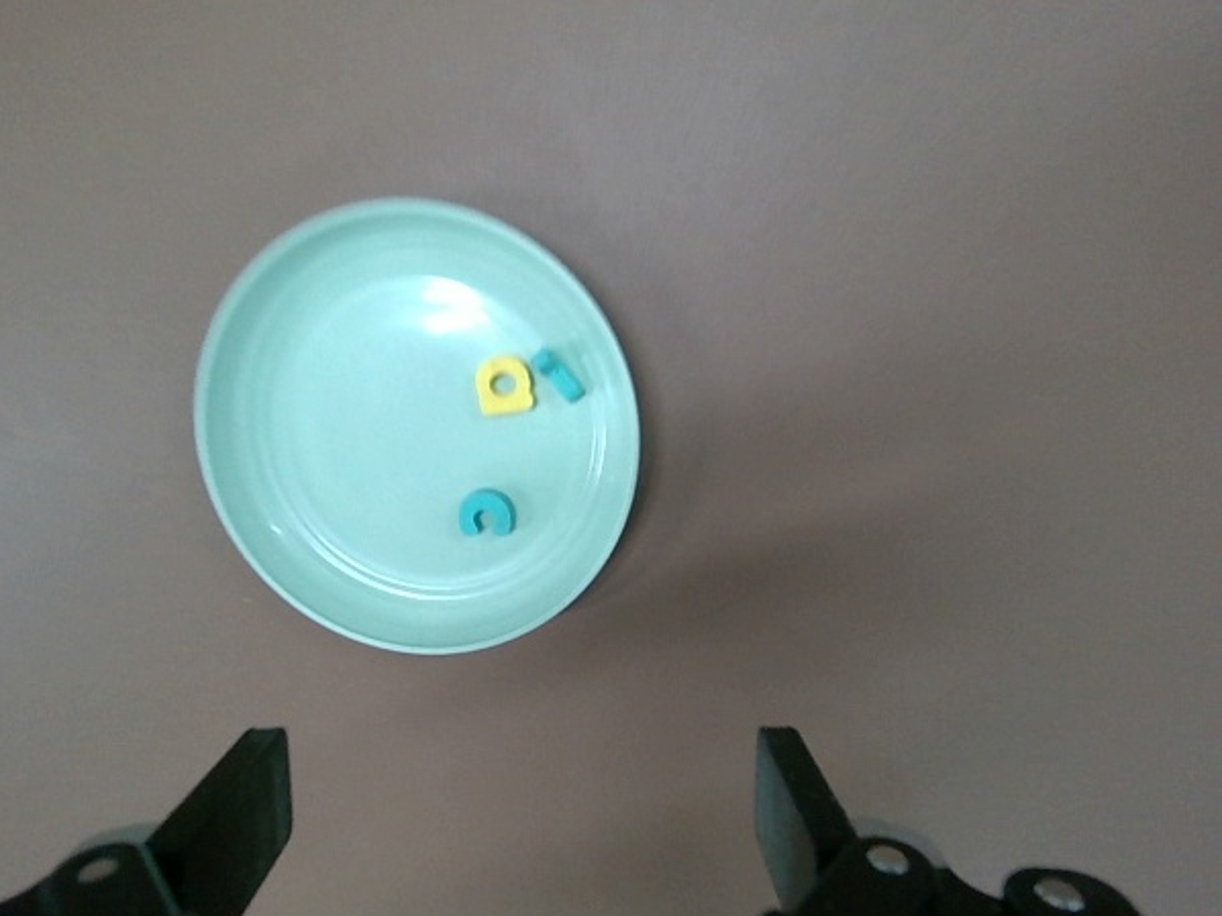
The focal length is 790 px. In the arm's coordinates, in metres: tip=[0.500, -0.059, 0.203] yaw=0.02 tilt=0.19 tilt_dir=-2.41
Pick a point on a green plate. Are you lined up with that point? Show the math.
Green plate: pixel (325, 458)
Where the gripper would land: (614, 500)
Offset right in the picture ≈ -0.136 m
Offset up in the picture ≈ 0.015 m
Picture right, in the arm's axes = (cos(yaw), sin(yaw)) = (cos(0.02), sin(0.02)) = (1.000, 0.020)
Picture up, in the arm's axes = (-sin(yaw), cos(yaw)) = (-0.020, 1.000)
Move = offset right * picture right + offset up * picture up = -0.136 * (1.000, 0.020) + 0.015 * (-0.020, 1.000) = (-0.136, 0.012) m
Goal = tip + move = (0.500, -0.059) + (-0.136, 0.012) = (0.364, -0.047) m
Distance to move = sqrt((-0.136)^2 + 0.012^2) = 0.137 m
Lined up (within 0.02 m)? 0.137 >= 0.02, so no
